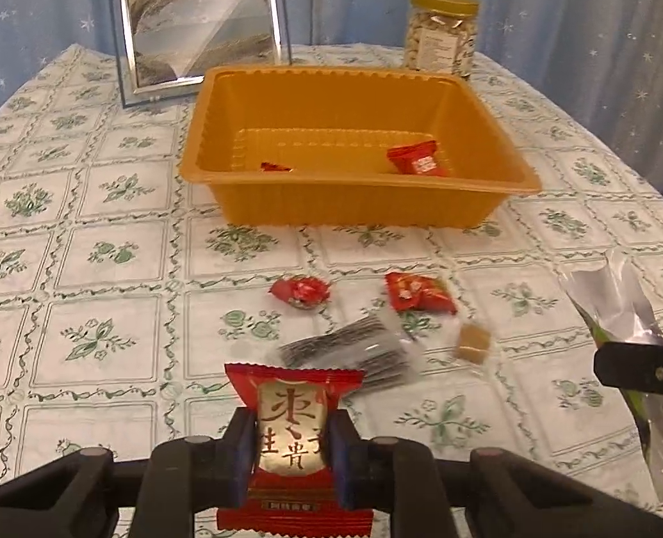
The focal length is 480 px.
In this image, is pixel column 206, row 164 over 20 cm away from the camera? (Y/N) Y
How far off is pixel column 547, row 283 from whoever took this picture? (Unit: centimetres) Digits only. 35.4
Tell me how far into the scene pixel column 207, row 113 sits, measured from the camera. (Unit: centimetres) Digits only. 37.8
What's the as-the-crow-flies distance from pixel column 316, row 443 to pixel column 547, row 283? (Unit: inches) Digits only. 11.1
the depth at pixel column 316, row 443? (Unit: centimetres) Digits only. 13.8
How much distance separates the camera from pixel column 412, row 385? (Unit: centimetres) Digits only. 27.6
